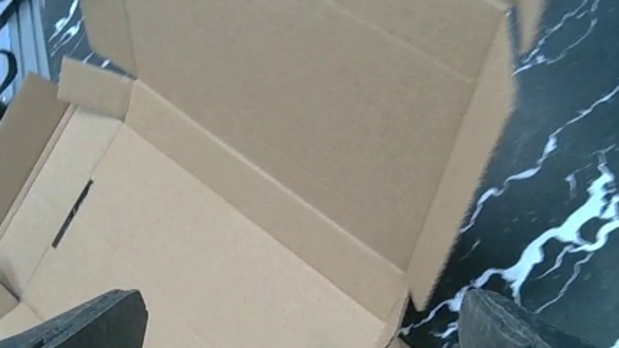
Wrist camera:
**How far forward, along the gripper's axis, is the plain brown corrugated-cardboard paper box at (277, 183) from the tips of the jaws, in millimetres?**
122 mm.

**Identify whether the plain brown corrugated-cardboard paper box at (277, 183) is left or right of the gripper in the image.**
Looks like left.

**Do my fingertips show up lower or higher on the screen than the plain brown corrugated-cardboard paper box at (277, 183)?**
In the image, the fingertips appear lower than the plain brown corrugated-cardboard paper box at (277, 183).

